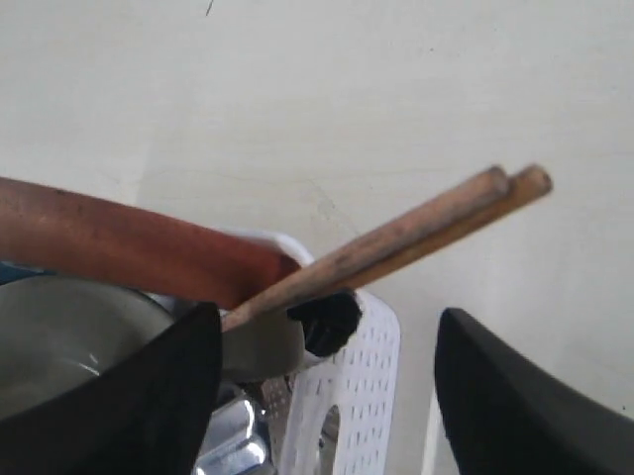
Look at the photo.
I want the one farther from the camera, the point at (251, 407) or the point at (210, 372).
point at (251, 407)
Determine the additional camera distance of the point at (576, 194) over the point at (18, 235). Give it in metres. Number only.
0.070
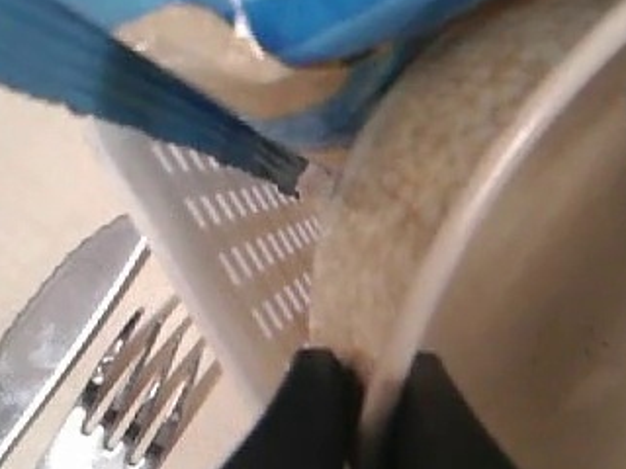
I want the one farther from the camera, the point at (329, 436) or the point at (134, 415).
point at (134, 415)
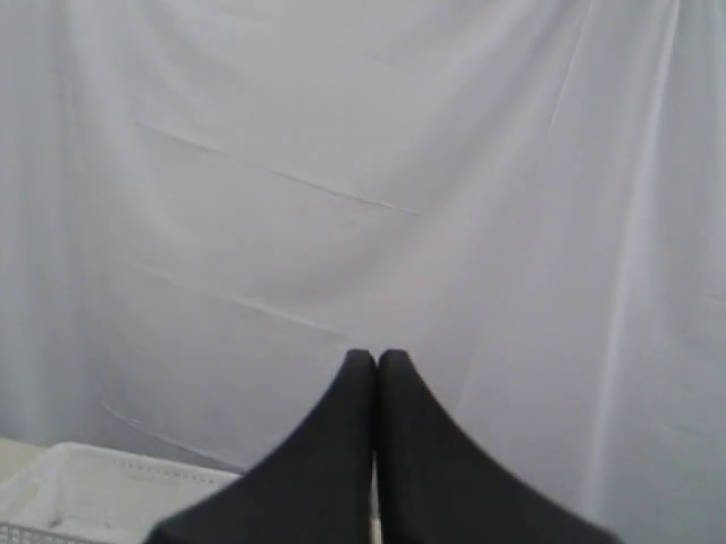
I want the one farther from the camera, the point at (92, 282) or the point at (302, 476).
point at (92, 282)
